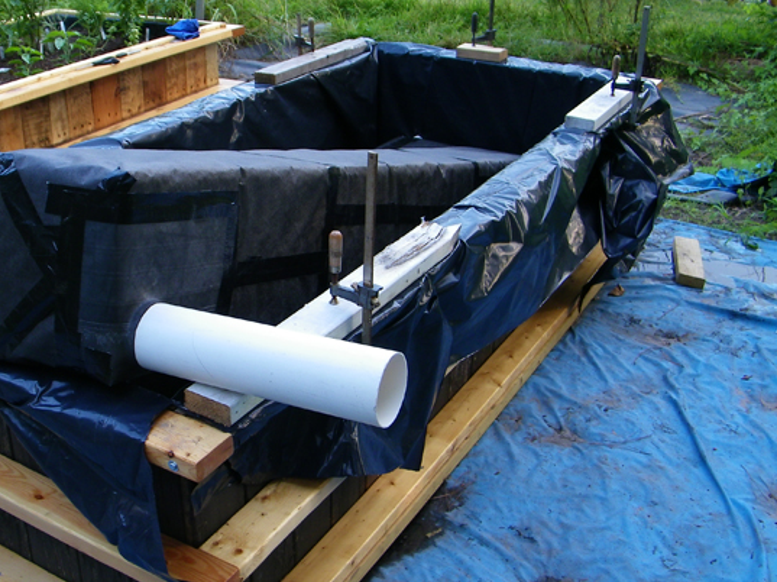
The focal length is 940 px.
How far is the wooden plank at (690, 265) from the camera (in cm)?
324.0
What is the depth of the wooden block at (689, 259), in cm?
324.0
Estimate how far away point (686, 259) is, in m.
3.22
